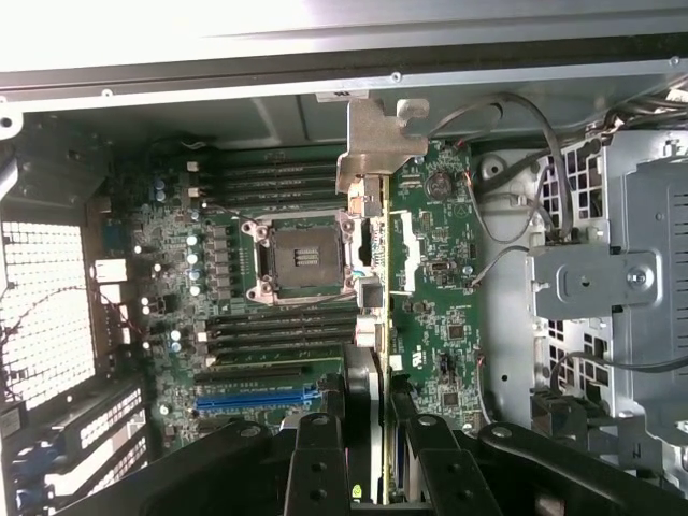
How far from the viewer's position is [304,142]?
343 mm

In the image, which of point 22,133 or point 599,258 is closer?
point 22,133

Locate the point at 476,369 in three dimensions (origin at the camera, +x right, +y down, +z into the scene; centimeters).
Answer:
(11.4, 9.0, 35.9)

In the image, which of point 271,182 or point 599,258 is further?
point 271,182

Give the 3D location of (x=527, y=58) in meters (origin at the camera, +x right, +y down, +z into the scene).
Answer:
(0.090, -0.100, 0.204)

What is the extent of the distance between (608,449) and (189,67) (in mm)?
350

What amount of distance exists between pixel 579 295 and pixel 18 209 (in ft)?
1.164

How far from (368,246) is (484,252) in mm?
101

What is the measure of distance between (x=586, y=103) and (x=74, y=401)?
1.319 ft

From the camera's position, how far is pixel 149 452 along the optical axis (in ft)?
1.150

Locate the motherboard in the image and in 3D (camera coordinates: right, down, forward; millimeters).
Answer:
(430, 269), at (72, 5, 350)

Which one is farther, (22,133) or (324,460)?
(22,133)

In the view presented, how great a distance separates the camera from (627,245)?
0.919ft

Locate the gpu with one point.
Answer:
[380, 144]

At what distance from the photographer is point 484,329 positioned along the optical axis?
1.234 ft

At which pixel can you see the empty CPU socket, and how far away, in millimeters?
[302, 258], 351 millimeters

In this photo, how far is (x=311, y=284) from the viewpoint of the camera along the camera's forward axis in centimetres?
35.1

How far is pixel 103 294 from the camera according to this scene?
0.323 m

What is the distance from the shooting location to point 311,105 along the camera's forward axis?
25.9 centimetres

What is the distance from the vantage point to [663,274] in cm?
28.2
